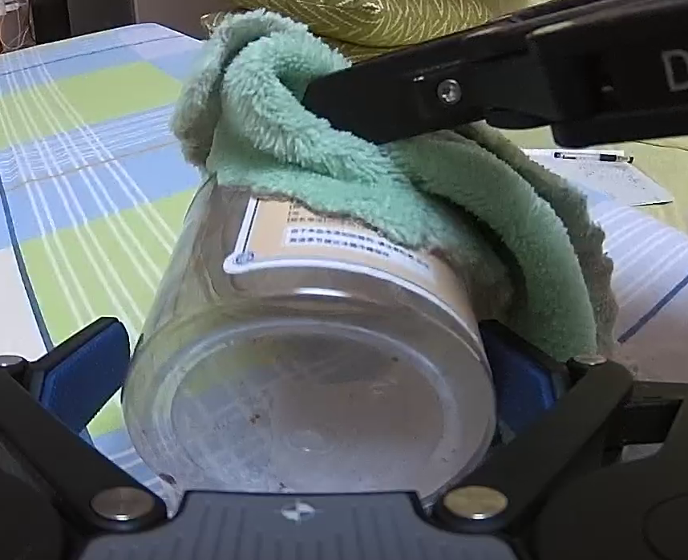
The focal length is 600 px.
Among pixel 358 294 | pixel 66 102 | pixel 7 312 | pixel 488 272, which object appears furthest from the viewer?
pixel 66 102

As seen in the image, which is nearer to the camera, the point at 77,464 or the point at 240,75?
the point at 77,464

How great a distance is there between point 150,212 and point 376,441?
0.23 meters

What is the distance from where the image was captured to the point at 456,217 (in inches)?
5.06

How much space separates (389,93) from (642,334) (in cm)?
16.6

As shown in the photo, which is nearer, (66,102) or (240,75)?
(240,75)

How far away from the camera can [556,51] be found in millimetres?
83

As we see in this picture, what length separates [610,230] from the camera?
28.8cm

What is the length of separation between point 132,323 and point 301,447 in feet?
0.48

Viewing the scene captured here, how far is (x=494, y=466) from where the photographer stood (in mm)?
71

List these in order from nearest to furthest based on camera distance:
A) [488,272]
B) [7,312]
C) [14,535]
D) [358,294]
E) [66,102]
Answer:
[14,535] < [358,294] < [488,272] < [7,312] < [66,102]

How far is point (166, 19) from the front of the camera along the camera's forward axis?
2.13 m

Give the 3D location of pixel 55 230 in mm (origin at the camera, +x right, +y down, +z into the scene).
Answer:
(-152, -23, 292)

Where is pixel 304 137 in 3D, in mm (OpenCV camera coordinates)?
(-8, -30, 125)

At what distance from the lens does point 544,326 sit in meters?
0.13

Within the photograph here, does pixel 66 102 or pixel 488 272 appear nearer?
pixel 488 272

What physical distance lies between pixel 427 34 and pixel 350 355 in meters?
0.84

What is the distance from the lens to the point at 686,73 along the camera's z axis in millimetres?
71

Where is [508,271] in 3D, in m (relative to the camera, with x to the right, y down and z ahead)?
(0.037, -0.001, 0.132)

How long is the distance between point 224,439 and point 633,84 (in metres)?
0.09

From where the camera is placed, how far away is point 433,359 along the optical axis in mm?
103

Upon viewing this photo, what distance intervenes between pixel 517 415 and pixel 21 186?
335mm

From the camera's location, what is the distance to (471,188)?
0.417 ft
